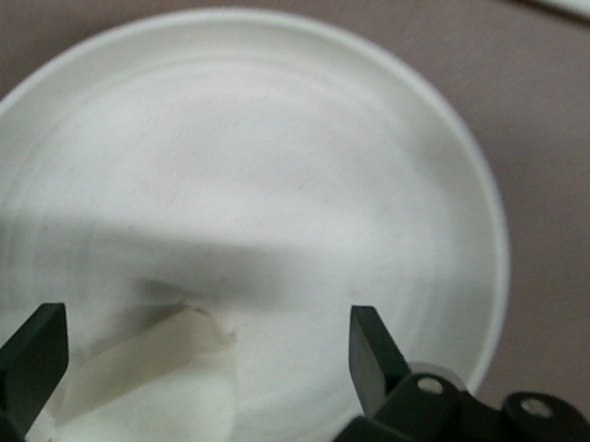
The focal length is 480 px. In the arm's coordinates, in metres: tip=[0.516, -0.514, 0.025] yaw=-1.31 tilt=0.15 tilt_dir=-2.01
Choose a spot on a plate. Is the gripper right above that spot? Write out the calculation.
Plate: at (243, 165)
Spot straight below the gripper: (204, 299)
Offset right in the picture ≈ 0.015 m
Offset up in the picture ≈ 0.054 m
Picture right, in the arm's axes = (cos(yaw), sin(yaw)) = (cos(-1.31), sin(-1.31)) = (0.258, -0.966)
Picture up, in the arm's axes = (-sin(yaw), cos(yaw)) = (0.966, 0.258)
Move = offset right × picture right + offset up × picture up = 0.015 × (0.258, -0.966) + 0.054 × (0.966, 0.258) = (0.056, -0.001) m
New position = tip + move = (0.516, -0.514) + (0.056, -0.001) = (0.572, -0.515) m
Distance to move = √(0.056² + (-0.001)²) = 0.056 m
Lined up (within 0.02 m)? 0.056 ≥ 0.02, so no
